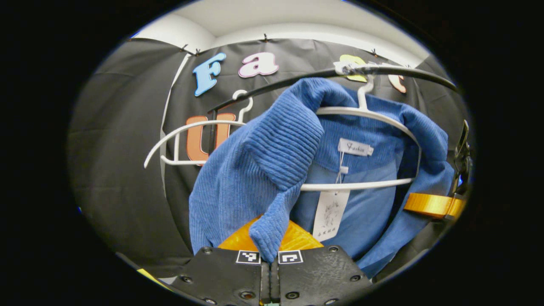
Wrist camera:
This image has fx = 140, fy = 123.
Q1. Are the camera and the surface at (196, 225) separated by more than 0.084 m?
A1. yes

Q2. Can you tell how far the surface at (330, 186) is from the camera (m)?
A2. about 0.132 m

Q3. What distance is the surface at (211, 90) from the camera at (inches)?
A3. about 24.0 in

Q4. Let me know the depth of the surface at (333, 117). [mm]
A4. about 131 mm

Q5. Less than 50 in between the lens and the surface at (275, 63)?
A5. yes

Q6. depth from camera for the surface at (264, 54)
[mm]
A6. about 559 mm

